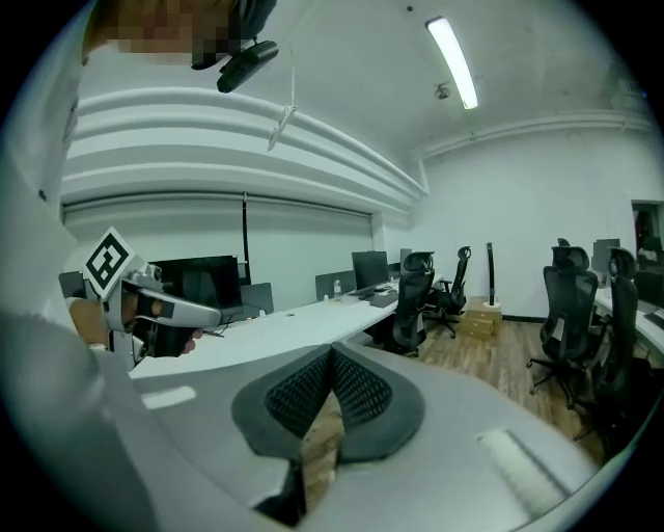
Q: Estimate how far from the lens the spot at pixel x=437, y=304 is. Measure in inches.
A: 75.4 inches
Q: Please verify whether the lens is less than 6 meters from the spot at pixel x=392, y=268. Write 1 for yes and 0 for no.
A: 1
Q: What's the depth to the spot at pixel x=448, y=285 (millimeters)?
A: 2198 millimeters
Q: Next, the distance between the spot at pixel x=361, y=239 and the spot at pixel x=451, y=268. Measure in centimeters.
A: 162.8 centimeters
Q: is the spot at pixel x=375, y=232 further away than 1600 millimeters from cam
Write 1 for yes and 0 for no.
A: 1
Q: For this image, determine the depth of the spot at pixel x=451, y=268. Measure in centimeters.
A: 223.4 centimeters
